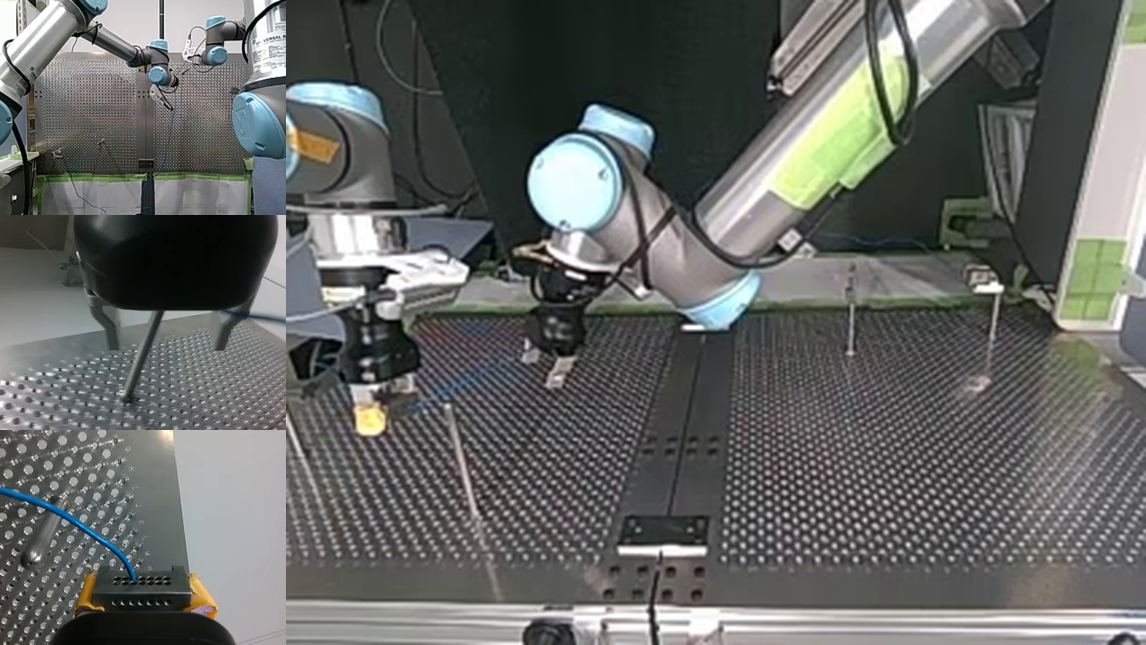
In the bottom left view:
the black block near x=142, y=586/pixel x=105, y=557 farther from lens:
pixel x=105, y=557
est. distance the black block near x=142, y=586 to pixel x=263, y=603 (millimeters):
1248
camera proximity pixel x=49, y=526 vs pixel x=274, y=619:
pixel x=49, y=526
nearest to cam (pixel x=263, y=603|pixel x=79, y=544):
pixel x=79, y=544
farther target (pixel x=68, y=536, pixel x=279, y=536):
pixel x=279, y=536
pixel x=274, y=619 distance from pixel x=105, y=557 (millimeters):
1207
direct distance pixel x=68, y=536–pixel x=49, y=526 (millimeters):
109
pixel x=79, y=544 to pixel x=279, y=536 dist (millimeters):
949
